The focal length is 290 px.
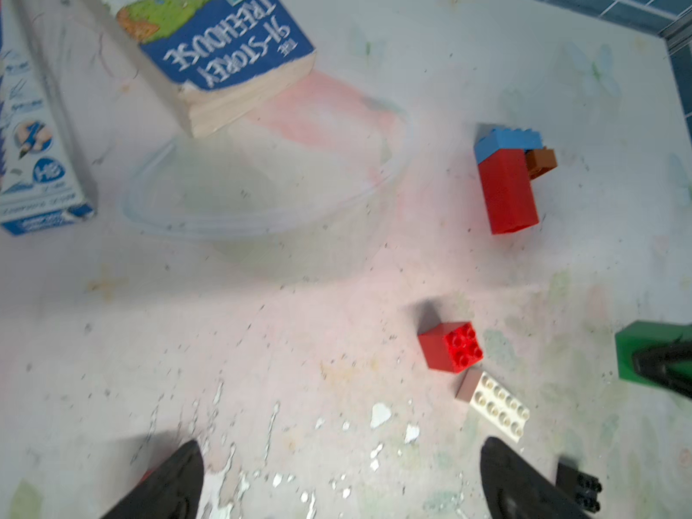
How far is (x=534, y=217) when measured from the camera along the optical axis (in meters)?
0.31

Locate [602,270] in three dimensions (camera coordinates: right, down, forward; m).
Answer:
(0.325, 0.014, 0.374)

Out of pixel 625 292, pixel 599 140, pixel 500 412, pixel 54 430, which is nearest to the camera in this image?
pixel 54 430

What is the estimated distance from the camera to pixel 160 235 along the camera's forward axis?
0.22 m

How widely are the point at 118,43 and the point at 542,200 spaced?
0.44 metres

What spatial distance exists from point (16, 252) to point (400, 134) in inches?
12.60

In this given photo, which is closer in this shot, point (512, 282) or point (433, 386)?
point (433, 386)

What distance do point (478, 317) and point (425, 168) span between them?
154 mm

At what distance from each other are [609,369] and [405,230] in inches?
11.94

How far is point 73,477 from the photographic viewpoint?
0.572 ft

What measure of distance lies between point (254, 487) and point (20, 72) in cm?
31.2

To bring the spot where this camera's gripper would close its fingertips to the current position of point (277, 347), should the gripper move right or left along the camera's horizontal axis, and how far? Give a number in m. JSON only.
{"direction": "left", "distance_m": 0.053}

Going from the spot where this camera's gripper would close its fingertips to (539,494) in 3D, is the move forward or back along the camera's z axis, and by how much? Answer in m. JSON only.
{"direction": "back", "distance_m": 0.026}

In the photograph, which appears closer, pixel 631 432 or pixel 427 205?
pixel 427 205

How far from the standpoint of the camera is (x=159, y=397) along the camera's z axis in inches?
7.79

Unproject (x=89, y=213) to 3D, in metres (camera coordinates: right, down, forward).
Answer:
(-0.180, -0.030, 0.203)

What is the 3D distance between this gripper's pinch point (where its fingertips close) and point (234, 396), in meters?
0.15

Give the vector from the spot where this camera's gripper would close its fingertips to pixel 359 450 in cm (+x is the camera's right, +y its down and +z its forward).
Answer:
(1.3, 9.3, 14.1)

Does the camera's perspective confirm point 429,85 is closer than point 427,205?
No

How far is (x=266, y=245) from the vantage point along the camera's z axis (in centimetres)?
24.3

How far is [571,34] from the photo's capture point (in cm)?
44.4

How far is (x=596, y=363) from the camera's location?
1.121ft

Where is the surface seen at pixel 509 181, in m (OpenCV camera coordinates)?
(0.167, -0.074, 0.306)

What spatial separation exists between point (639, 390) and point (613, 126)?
341mm

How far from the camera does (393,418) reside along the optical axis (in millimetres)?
248

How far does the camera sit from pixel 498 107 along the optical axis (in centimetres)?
36.6

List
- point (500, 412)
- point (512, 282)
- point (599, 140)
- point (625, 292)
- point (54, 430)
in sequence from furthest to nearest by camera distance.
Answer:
point (599, 140)
point (625, 292)
point (512, 282)
point (500, 412)
point (54, 430)
